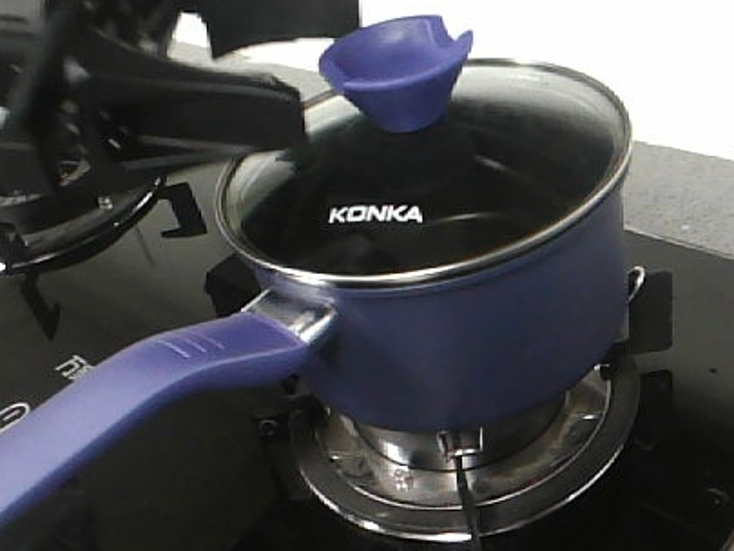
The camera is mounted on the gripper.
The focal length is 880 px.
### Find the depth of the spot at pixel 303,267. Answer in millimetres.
321 mm

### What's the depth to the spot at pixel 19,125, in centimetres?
30.6 cm

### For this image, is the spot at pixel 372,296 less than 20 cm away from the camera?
Nope

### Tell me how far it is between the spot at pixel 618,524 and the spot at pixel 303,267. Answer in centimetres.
18.0 cm

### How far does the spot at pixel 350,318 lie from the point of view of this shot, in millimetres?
321 mm

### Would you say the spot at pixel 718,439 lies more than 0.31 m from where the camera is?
Yep

